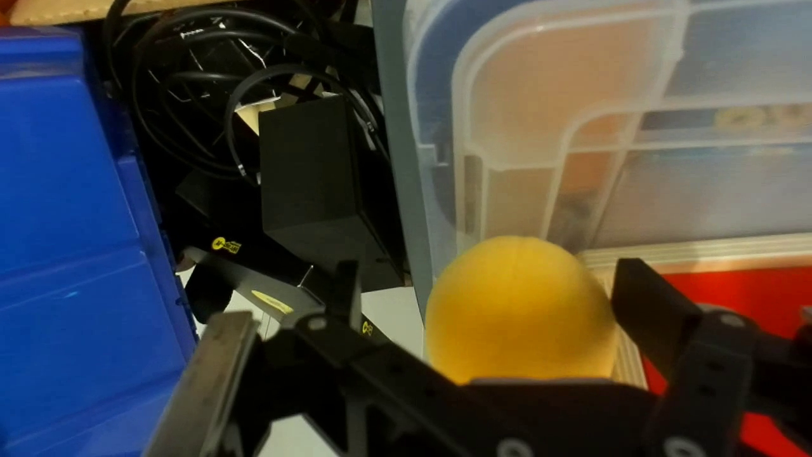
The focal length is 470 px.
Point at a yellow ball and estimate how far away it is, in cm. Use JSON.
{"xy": [520, 310], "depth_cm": 14.5}
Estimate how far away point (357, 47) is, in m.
0.250
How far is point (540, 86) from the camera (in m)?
0.128
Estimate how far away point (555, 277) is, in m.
0.150
